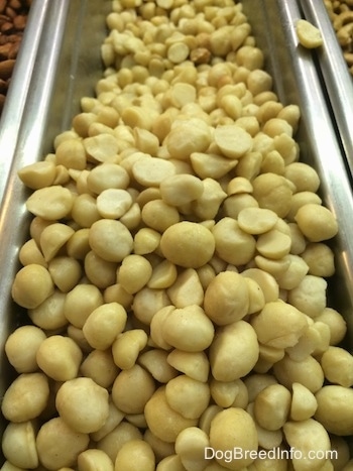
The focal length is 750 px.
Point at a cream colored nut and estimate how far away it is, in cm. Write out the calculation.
Location: (233, 351)
Endpoints: (222, 380), (245, 322)
Size in the image = sqrt((245 - 222)^2 + (380 - 322)^2) = 62 px
Physical size: about 2.0 cm
Depth = focal length * physical size / size in the image = 750 * 2.0 / 62 = 24.2 cm
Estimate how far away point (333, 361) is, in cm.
25.3
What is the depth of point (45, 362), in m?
0.25
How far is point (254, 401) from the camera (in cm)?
24.6
